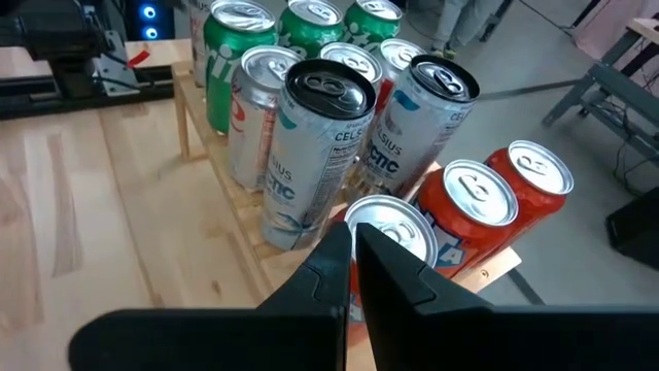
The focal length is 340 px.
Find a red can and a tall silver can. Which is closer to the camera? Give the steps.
Red can: at (465, 201), depth: about 21.3 cm
Tall silver can: at (266, 61), depth: about 25.1 cm
Compare the depths: 21.3 < 25.1
Closer to the camera: red can
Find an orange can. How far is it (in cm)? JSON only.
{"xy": [381, 210], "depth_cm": 18.8}
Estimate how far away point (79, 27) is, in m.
0.451
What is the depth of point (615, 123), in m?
2.274
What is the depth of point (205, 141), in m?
0.350
